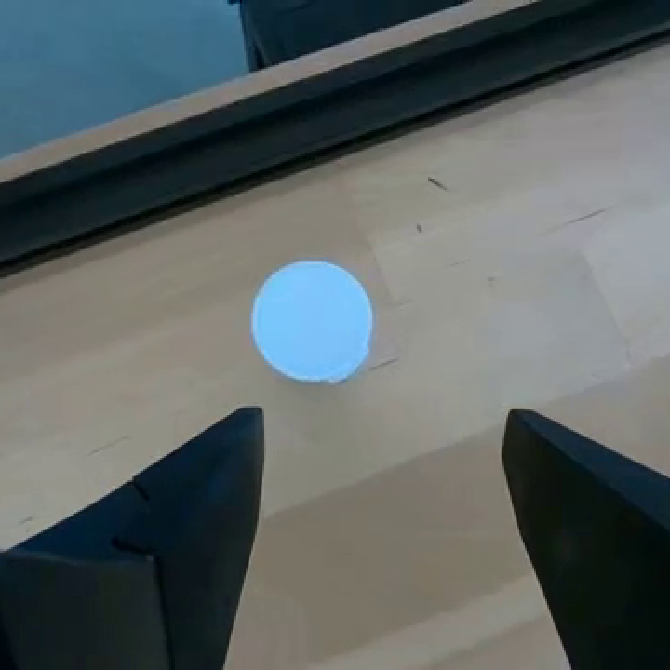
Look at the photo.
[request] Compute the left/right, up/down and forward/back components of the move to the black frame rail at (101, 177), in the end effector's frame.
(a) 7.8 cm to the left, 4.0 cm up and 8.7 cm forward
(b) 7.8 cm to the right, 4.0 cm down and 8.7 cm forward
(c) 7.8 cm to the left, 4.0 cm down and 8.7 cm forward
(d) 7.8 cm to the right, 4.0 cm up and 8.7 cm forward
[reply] a
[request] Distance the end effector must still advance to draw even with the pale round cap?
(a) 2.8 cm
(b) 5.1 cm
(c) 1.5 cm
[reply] a
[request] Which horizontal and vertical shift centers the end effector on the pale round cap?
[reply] 1.4 cm to the left and 1.5 cm up
